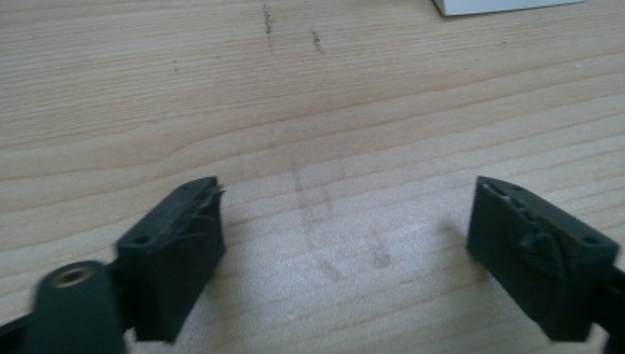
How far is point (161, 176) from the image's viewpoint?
113 mm

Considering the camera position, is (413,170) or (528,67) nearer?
(413,170)

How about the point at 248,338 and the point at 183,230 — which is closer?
the point at 183,230

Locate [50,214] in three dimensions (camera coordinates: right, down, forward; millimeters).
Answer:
(-88, 13, 107)

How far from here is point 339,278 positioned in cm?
9.6

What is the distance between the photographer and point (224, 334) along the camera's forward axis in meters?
0.09

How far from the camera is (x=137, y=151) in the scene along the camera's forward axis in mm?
118

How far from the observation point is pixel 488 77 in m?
0.13

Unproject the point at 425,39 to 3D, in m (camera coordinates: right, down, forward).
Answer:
(0.052, -0.063, 0.145)

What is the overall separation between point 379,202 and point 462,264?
3.1 centimetres

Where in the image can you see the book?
(509,5)

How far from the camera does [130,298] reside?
62 mm

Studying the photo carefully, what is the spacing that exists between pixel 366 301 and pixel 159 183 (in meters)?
0.08

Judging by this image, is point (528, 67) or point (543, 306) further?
point (528, 67)

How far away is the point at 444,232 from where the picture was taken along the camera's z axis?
0.10m

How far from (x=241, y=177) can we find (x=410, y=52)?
93 mm

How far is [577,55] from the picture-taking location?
0.454ft
